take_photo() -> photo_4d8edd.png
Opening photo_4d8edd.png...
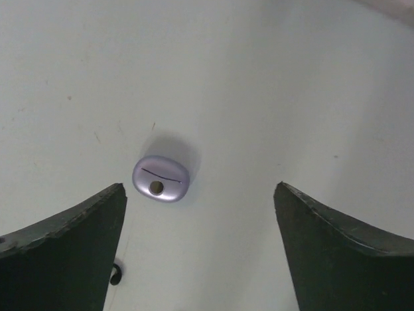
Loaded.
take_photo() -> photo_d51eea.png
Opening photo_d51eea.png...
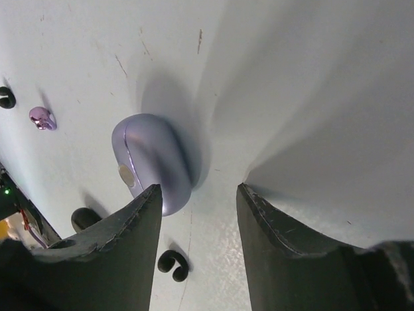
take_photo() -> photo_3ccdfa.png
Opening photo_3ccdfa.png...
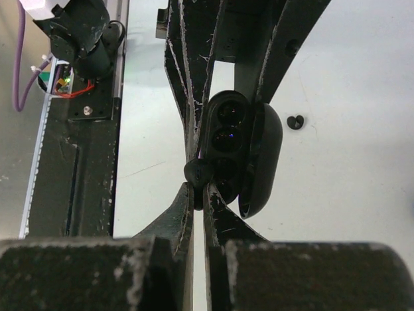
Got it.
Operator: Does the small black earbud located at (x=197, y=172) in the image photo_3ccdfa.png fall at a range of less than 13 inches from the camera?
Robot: yes
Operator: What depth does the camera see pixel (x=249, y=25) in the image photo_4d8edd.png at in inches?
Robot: 13.5 inches
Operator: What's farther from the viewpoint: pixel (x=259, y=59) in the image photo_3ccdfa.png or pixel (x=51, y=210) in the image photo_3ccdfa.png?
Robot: pixel (x=51, y=210) in the image photo_3ccdfa.png
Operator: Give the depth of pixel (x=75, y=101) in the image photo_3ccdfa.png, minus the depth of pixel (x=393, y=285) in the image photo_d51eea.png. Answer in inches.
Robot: 17.0 inches
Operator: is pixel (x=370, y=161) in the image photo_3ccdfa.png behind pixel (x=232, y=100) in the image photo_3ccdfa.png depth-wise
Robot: yes
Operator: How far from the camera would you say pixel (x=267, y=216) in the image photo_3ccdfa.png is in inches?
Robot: 15.8 inches
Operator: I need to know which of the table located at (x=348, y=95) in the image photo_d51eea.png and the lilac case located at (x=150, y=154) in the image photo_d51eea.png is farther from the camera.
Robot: the lilac case
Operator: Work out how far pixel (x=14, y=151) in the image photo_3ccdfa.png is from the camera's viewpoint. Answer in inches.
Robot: 17.4 inches
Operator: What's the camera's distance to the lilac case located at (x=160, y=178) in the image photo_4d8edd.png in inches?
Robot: 12.6 inches
